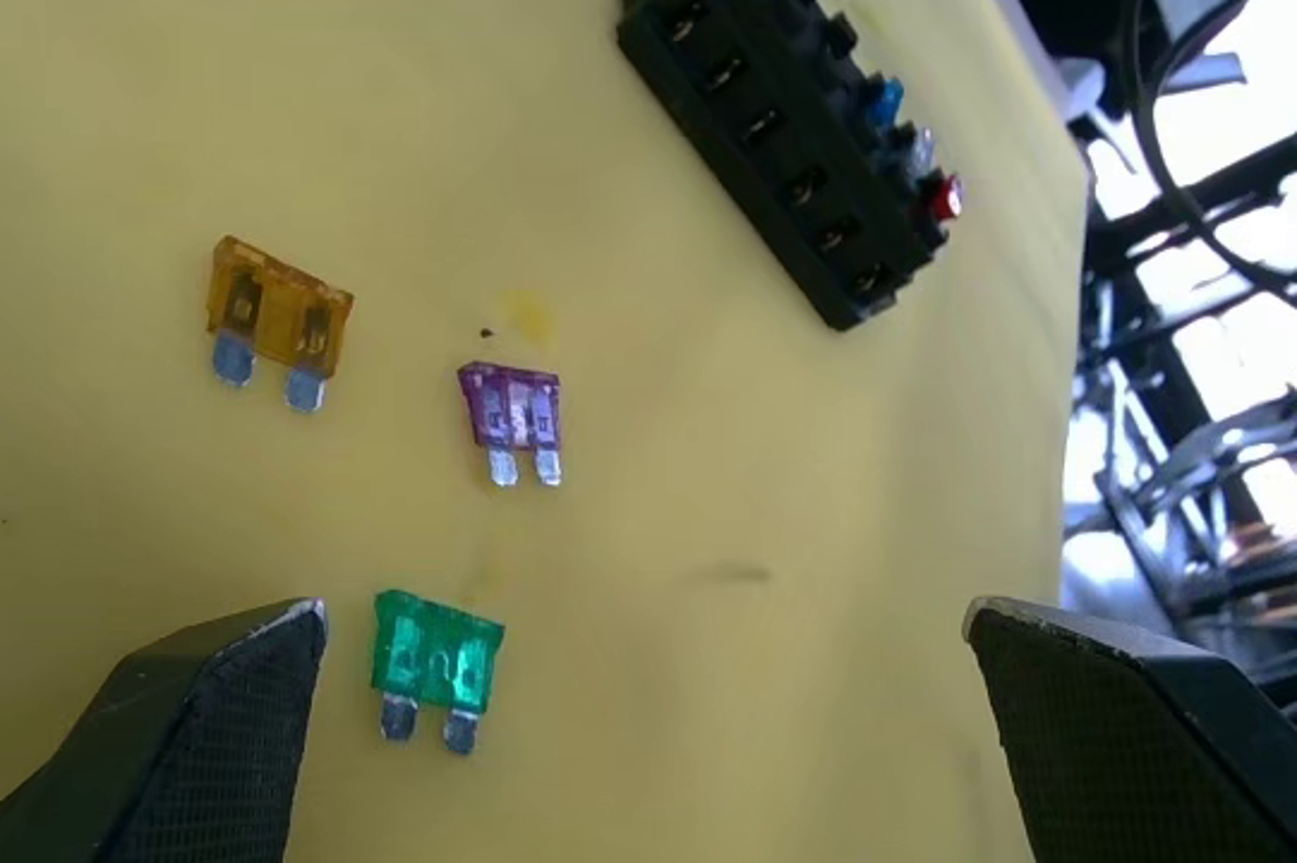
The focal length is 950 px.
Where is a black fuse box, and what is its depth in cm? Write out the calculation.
Position in the image: (837, 185)
Edges: (720, 177), (862, 70)
Apparent size = √((862 − 720)² + (177 − 70)²) = 178 px
Real size ≈ 4.5 cm
Depth = focal length × real size / apparent size = 950 × 4.5 / 178 = 24.0 cm
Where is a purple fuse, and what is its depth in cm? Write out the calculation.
Position in the image: (514, 403)
Edges: (509, 367), (509, 485)
Apparent size = 485 − 367 = 118 px
Real size ≈ 1.9 cm
Depth = focal length × real size / apparent size = 950 × 1.9 / 118 = 15.3 cm
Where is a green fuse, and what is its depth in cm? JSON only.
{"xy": [432, 655], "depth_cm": 12.5}
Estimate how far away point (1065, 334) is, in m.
0.40
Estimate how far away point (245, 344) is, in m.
0.12
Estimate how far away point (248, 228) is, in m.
0.13
